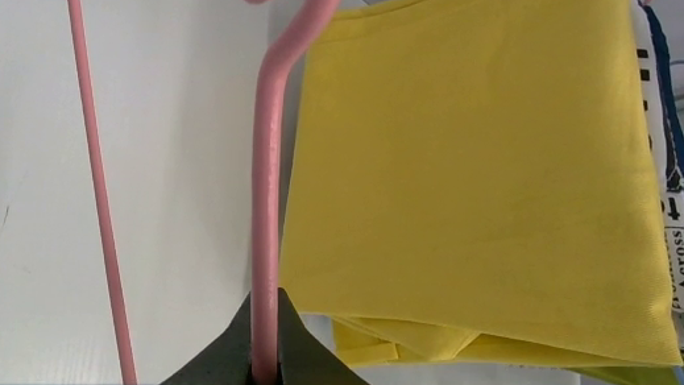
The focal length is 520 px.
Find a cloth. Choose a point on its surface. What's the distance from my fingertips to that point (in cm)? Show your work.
Where the fingertips would meet: pixel (265, 298), depth ≈ 14.9 cm
Cloth: pixel (468, 223), depth ≈ 33.4 cm
Forward = object depth - fingertip depth = 33.4 - 14.9 = 18.5 cm
Right of the fingertips ≈ 13.0 cm
Down from the fingertips ≈ -2.7 cm
Straight-line distance = √(forward² + right² + down²) = √(18.5² + 13.0² + (-2.7)²) = 22.8 cm
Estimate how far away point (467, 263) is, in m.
0.328
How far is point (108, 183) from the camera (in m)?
0.379
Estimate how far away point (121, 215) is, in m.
0.383
